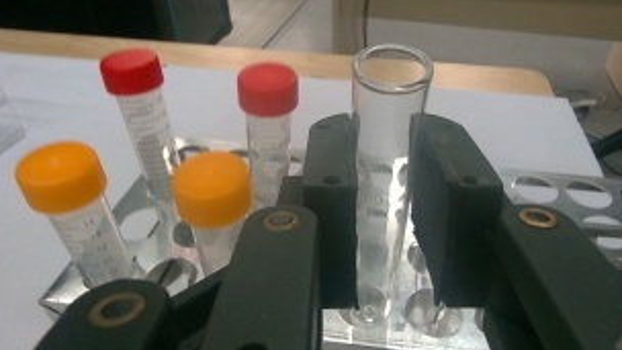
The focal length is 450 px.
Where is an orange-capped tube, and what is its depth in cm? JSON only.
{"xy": [60, 179], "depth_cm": 12.1}
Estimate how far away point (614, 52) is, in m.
1.983
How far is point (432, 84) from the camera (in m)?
0.472
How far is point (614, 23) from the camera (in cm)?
141.8
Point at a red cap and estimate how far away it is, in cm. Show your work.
Position in the image: (267, 78)
Edge pixels: (238, 89), (297, 89)
Apparent span = 297 - 238 = 59 px
Real span ≈ 2.0 cm
Distance = focal length · real span / apparent span = 450 · 2.0 / 59 = 15.3 cm
